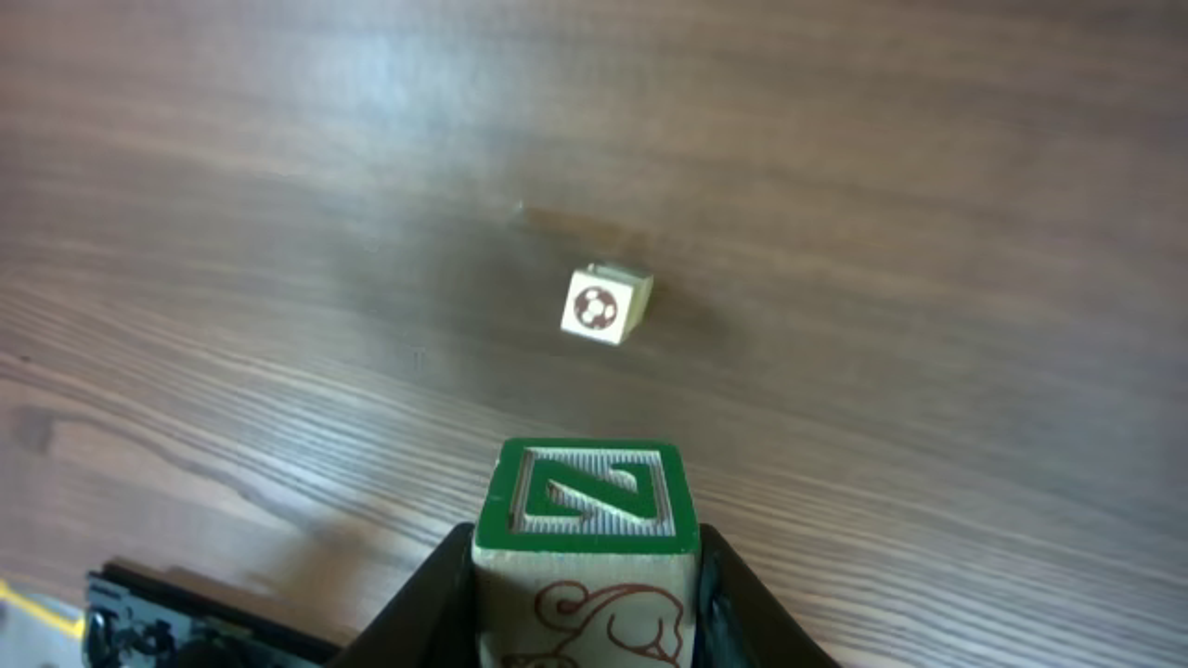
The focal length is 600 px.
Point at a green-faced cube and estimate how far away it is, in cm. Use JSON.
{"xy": [587, 540], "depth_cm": 8.0}
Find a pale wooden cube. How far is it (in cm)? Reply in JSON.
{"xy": [607, 288], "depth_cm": 29.1}
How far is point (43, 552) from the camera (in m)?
0.537
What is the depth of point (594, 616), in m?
0.080
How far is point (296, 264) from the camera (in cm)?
43.4
